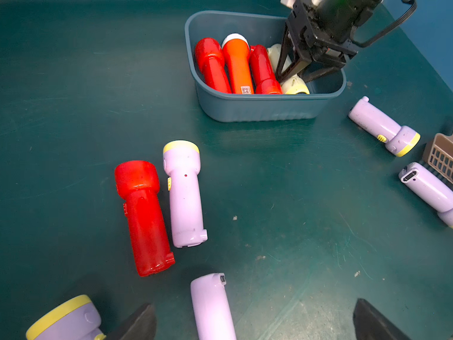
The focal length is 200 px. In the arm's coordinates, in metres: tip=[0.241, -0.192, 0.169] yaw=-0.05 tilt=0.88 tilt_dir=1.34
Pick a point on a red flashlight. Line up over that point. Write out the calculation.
Red flashlight: pixel (137, 182)
Spot straight below the gripper: (225, 282)
Gap right in the picture ≈ -0.104 m
Gap up in the picture ≈ 0.094 m
Picture right, in the arm's axes = (cos(yaw), sin(yaw)) = (cos(-0.05), sin(-0.05)) = (0.999, -0.050)
Picture up, in the arm's axes = (-sin(yaw), cos(yaw)) = (0.050, 0.999)
Move = gap right × picture right + gap up × picture up = -0.104 × (0.999, -0.050) + 0.094 × (0.050, 0.999) = (-0.099, 0.099) m
New position = tip + move = (0.241, -0.192) + (-0.099, 0.099) = (0.142, -0.093) m
Length of the move = √((-0.099)² + 0.099²) = 0.140 m
Lined up already (within 0.02 m)? 0.140 ≥ 0.02, so no
